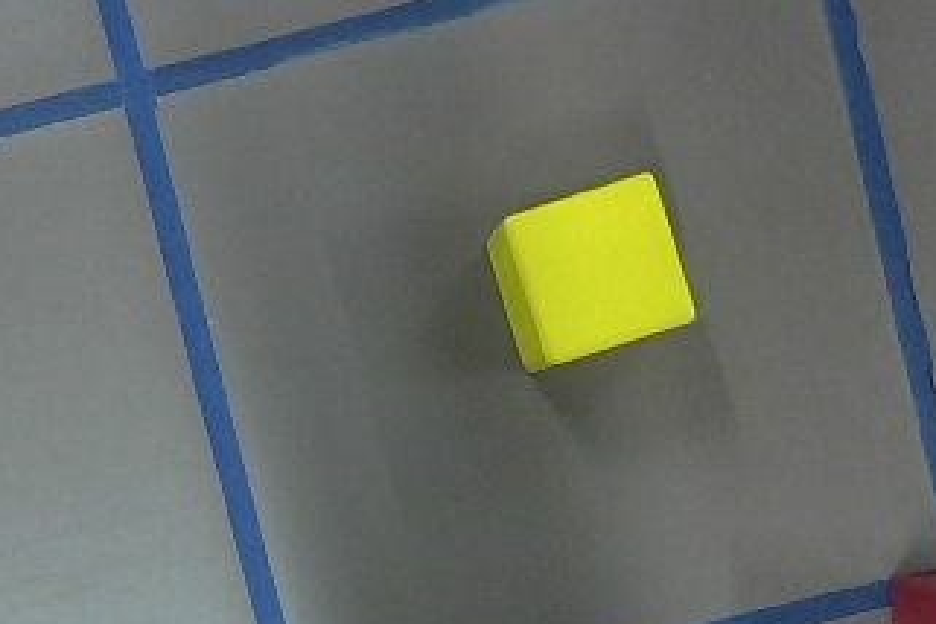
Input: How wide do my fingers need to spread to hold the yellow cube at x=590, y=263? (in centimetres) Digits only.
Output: 5.5
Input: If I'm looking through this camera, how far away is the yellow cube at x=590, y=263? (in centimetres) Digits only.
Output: 42.4
